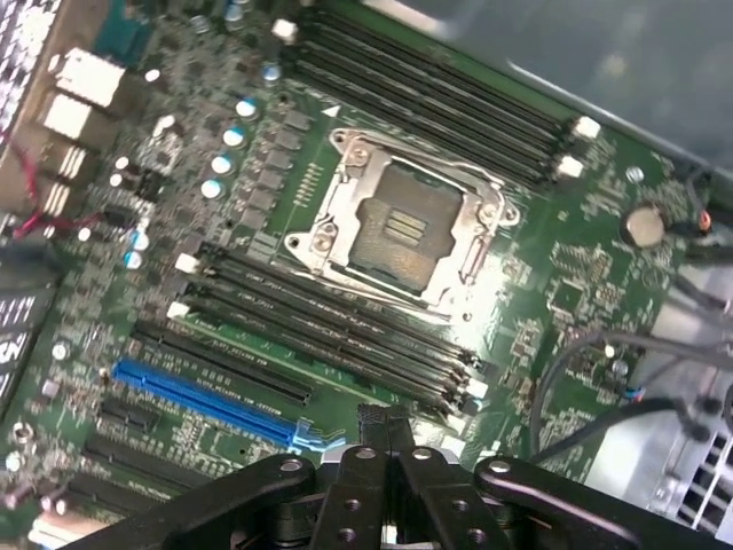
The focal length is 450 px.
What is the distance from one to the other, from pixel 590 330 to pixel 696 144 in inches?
4.06

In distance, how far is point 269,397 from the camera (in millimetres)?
224

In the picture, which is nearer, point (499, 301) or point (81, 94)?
point (81, 94)

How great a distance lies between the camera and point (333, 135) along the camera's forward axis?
22.0 centimetres

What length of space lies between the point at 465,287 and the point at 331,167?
89 millimetres

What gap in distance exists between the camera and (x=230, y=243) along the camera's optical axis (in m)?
0.220

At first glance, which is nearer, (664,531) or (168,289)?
(664,531)

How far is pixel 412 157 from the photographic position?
222 mm

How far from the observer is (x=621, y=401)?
23.5 cm

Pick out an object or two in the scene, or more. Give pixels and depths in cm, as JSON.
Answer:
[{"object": "motherboard", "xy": [550, 298], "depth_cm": 23.2}]

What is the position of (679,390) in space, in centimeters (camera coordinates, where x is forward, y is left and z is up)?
(24.4, -17.2, -6.0)

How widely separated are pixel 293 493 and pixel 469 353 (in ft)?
0.490

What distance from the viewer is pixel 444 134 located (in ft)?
0.722

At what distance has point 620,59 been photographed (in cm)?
18.3

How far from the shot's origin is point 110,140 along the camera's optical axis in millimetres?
209

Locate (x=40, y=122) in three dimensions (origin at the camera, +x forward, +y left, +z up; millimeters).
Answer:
(184, 134, 65)

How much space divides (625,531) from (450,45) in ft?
0.704
